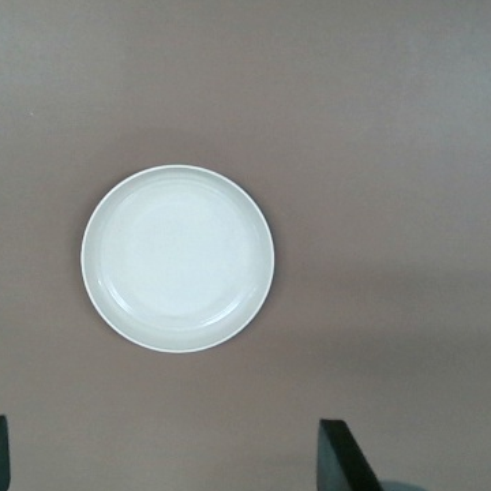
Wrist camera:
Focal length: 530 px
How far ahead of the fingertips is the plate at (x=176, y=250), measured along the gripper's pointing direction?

400 millimeters.

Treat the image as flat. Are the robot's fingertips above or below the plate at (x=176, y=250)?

Below.

